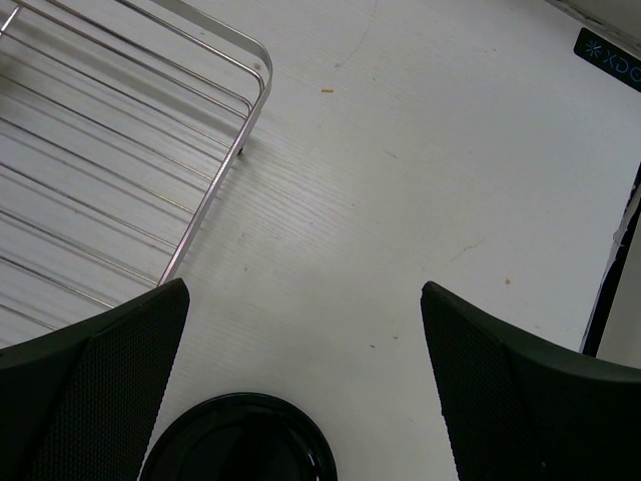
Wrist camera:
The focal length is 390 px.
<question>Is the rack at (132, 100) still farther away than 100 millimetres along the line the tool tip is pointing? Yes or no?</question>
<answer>Yes.</answer>
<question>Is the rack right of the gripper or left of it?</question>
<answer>Left.</answer>
